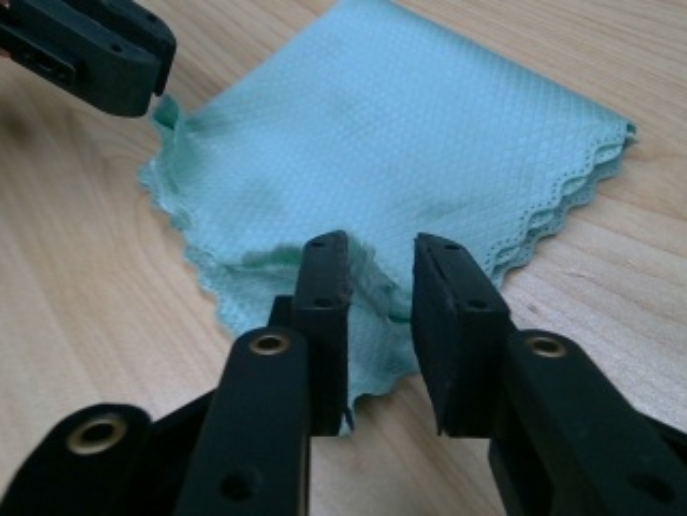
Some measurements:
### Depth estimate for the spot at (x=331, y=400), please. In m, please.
0.075

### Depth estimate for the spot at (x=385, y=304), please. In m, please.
0.115

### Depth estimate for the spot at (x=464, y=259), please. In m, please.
0.087

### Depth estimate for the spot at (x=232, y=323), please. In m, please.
0.129

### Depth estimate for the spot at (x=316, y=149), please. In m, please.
0.163

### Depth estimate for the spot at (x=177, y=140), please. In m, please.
0.167

